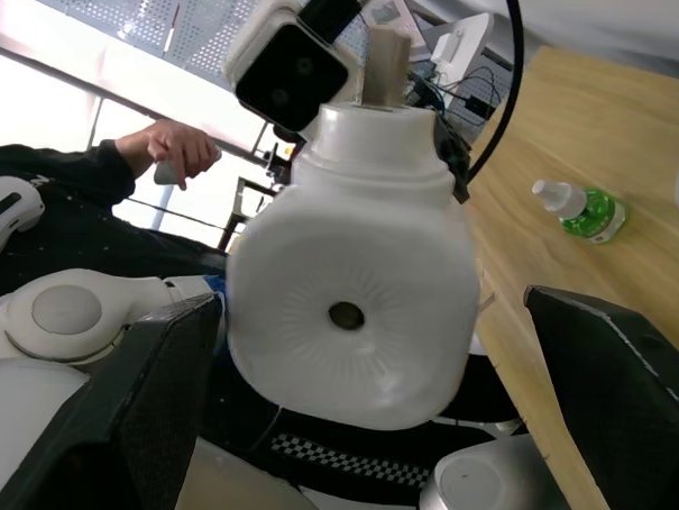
Q1. So how far away from us is point 563,388 in this picture? Give it in centimeters. No need to be exact.
A1. 9 centimetres.

Q2. So how far away from us is point 387,224 in this picture? Give it in centimeters. No need to be exact.
A2. 8 centimetres.

Q3. So how far away from us is point 381,166 in this picture? Give it in centimeters. No need to be exact.
A3. 9 centimetres.

Q4. So how far away from us is point 200,299 in this picture? Give it in centimeters. No need to be exact.
A4. 10 centimetres.

